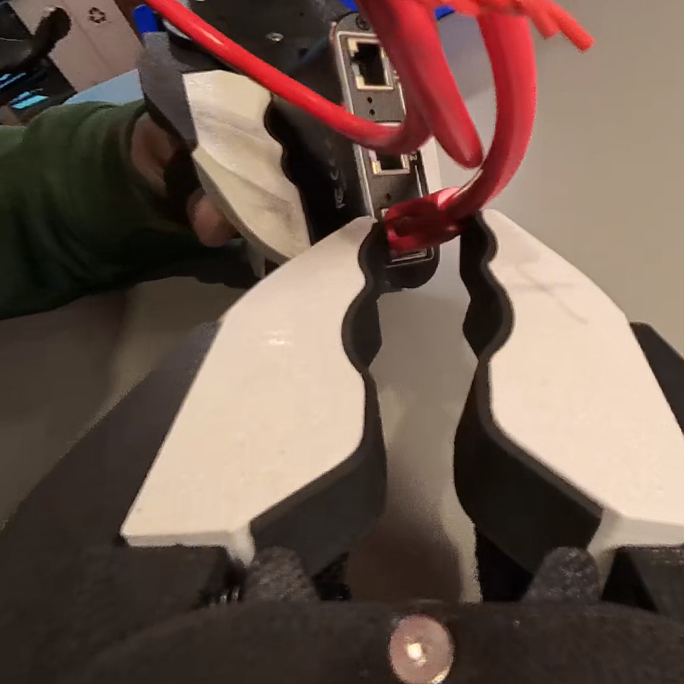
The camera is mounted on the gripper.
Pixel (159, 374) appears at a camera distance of 9 cm.
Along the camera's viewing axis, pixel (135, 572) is 7 cm out.
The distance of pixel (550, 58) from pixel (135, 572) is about 39 cm.
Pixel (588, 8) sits 36 cm from the camera.
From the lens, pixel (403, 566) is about 19 cm away.
